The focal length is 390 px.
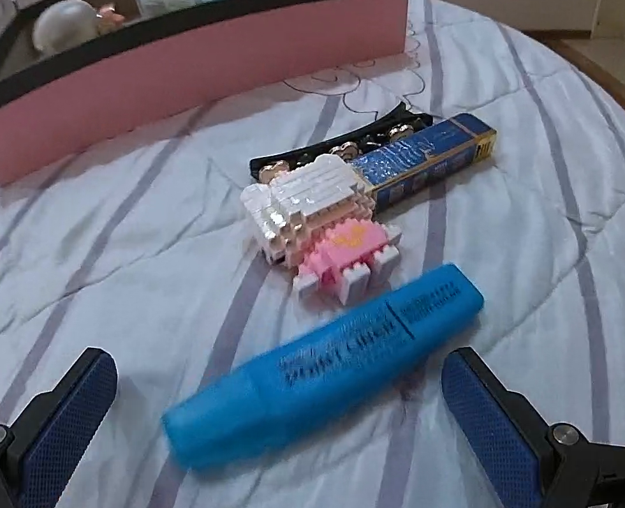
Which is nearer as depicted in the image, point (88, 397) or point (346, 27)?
point (88, 397)

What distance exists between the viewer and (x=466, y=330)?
0.396 ft

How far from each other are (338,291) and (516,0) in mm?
2506

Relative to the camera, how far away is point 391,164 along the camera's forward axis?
15.4cm

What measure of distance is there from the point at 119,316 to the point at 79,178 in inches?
3.62

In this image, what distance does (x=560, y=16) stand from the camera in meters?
1.959

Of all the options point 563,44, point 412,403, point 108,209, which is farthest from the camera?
point 563,44

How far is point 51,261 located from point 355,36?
8.42 inches

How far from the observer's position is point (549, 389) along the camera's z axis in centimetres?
10.6

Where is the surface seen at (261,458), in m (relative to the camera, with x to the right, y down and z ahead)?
(-0.013, 0.057, 0.098)

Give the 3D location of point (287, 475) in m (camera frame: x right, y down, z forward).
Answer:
(-0.005, 0.061, 0.096)

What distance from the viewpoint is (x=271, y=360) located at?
4.03 inches

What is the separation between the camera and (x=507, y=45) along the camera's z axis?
256 mm

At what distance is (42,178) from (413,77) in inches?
8.84

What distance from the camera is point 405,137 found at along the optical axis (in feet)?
0.542

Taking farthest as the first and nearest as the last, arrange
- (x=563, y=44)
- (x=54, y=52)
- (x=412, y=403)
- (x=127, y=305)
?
1. (x=563, y=44)
2. (x=54, y=52)
3. (x=127, y=305)
4. (x=412, y=403)

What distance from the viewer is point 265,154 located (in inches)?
6.95

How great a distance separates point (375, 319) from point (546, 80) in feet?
0.765

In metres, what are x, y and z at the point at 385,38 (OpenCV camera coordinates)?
(0.051, -0.142, 0.231)

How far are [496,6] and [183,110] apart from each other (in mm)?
2288

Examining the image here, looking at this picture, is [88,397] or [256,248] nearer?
[88,397]

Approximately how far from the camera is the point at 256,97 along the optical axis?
0.683 feet

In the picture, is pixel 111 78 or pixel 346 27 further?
pixel 346 27
